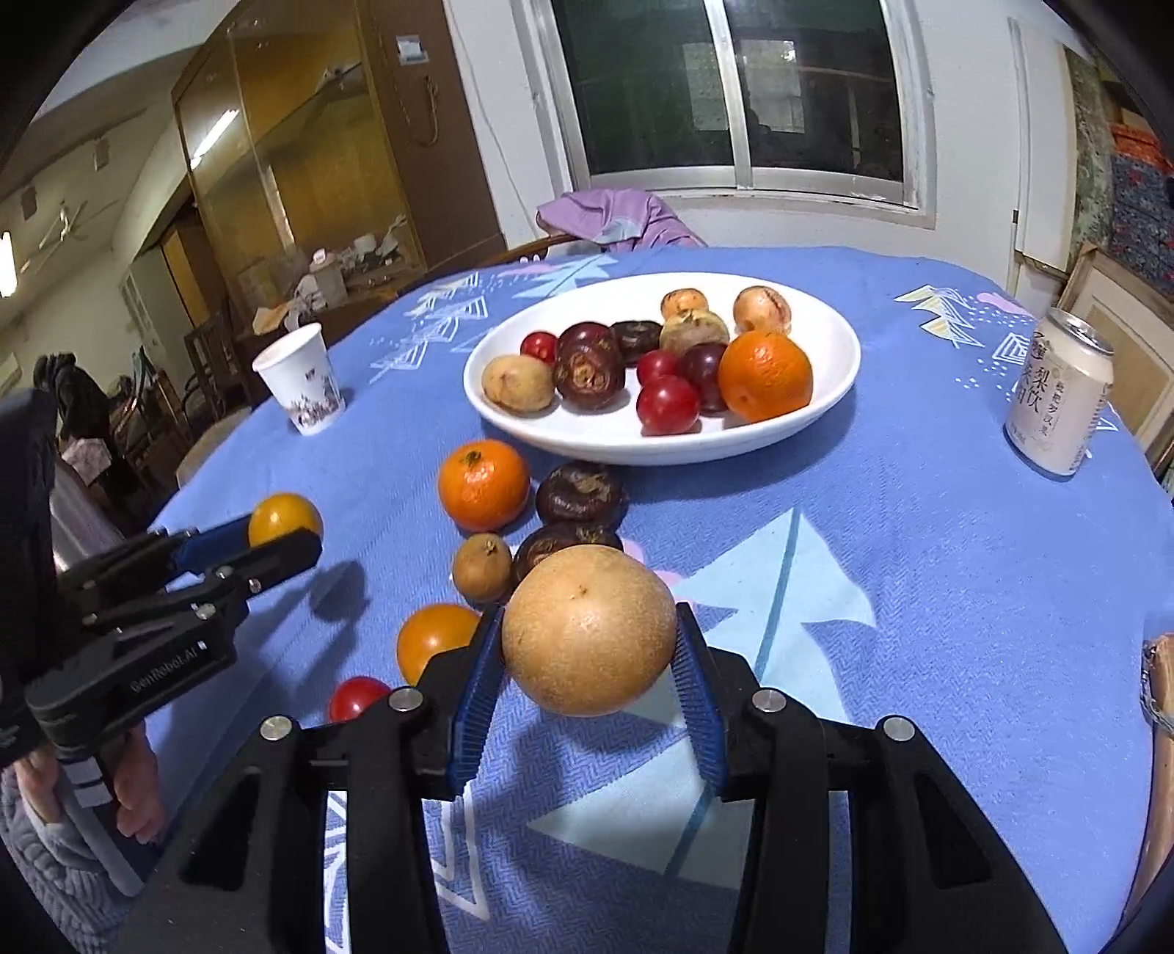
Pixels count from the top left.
Quick check: width of the large tan pear? Roughly is fine.
=> approx. 4cm
Depth estimate for the large tan pear, please. Roughly is fine.
=> approx. 10cm
How far apart are the mandarin at (483, 485) and the white oval dish at (830, 346) in real space, point to point? Roughly is fine.
=> approx. 23cm
Which is the far one, the white oval dish or the mandarin?
=> the white oval dish
